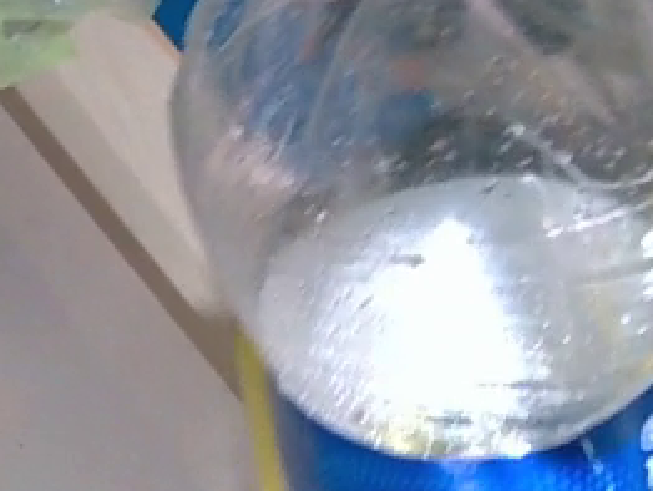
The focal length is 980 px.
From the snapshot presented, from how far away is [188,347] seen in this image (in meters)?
0.784

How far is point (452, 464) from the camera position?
10.9 centimetres

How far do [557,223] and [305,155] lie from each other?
0.082 feet

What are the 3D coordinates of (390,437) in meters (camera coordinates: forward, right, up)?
(0.109, 0.006, -0.020)

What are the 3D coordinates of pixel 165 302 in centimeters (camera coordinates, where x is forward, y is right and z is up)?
(81.5, -13.3, -4.7)

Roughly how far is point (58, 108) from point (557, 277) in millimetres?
819

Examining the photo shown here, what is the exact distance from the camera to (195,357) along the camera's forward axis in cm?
77.9

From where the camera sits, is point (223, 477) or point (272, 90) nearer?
point (272, 90)

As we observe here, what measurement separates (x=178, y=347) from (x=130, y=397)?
10.0cm

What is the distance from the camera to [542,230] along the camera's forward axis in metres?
0.099

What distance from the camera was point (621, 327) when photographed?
0.339 ft

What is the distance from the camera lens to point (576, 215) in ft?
0.325

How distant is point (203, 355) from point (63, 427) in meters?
0.213

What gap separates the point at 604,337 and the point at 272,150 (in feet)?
0.121

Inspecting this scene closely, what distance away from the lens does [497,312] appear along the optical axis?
0.101m

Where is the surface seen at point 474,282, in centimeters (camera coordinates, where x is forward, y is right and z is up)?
(10.0, 1.4, -0.3)

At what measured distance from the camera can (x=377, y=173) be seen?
9.9 cm

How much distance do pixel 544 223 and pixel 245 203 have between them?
0.029m

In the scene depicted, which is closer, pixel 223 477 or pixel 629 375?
pixel 629 375

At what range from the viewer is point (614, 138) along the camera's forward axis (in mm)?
101
